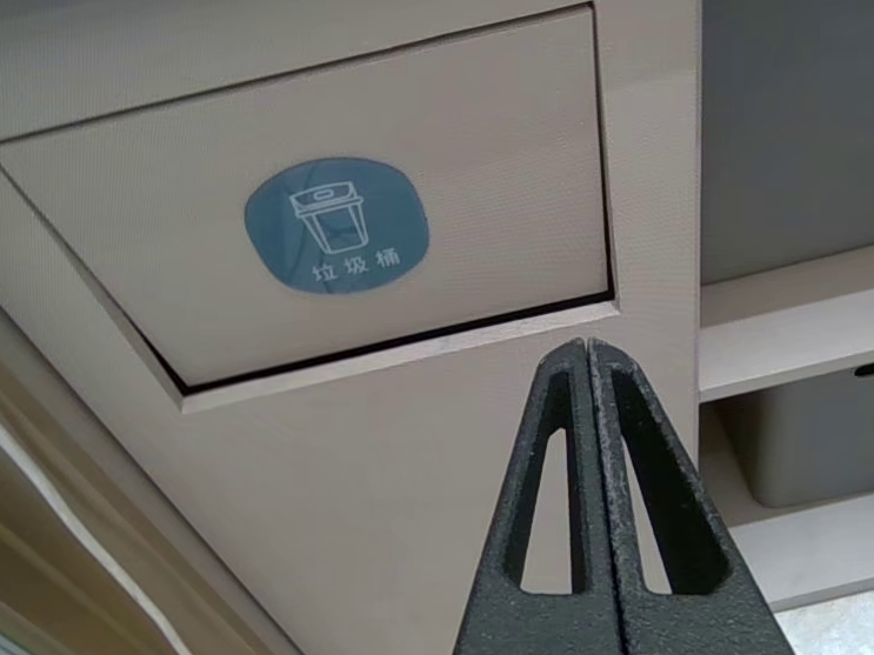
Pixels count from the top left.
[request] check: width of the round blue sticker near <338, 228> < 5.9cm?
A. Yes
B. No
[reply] B. No
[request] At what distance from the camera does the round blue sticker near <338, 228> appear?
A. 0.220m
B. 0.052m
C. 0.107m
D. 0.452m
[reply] D. 0.452m
